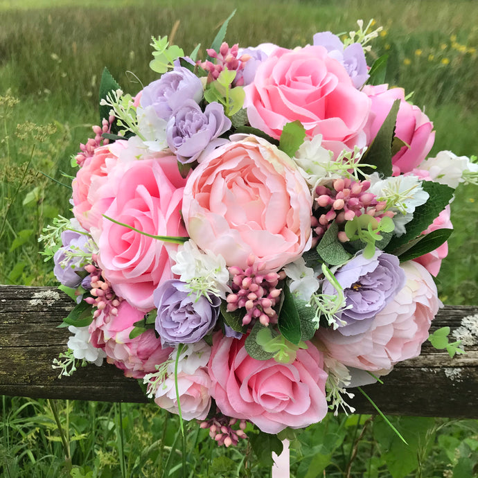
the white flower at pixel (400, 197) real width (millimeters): 36
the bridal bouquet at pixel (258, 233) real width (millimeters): 278
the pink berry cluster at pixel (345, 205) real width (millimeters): 44
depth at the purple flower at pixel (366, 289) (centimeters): 40.8
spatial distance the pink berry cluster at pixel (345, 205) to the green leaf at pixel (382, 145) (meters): 0.055
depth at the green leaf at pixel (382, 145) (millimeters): 432
